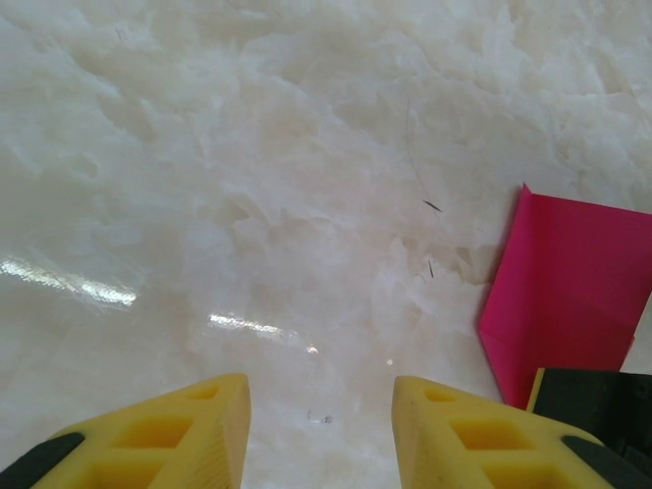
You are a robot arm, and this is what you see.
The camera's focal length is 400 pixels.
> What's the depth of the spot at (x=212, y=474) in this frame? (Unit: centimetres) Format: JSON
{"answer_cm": 6.5}
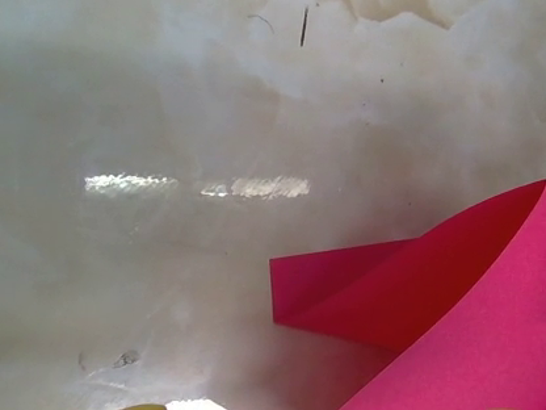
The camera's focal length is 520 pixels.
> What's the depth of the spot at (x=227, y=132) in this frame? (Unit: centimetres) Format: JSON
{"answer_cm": 13.3}
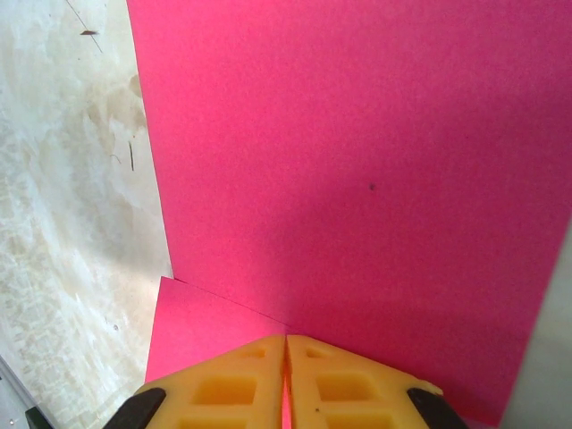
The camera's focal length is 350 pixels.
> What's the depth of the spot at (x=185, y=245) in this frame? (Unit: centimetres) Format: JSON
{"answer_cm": 11.1}
